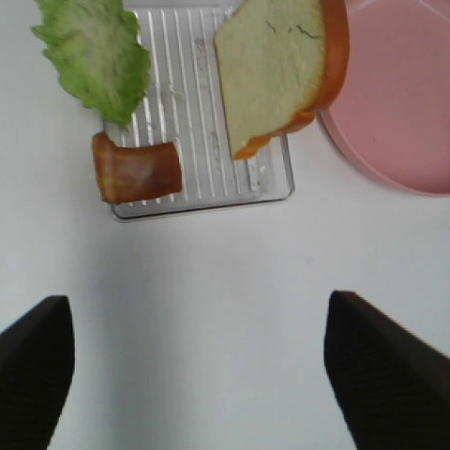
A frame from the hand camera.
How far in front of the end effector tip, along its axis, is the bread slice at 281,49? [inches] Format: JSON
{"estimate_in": 8.3}
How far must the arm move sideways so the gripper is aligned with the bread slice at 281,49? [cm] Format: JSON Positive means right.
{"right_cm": 5.6}
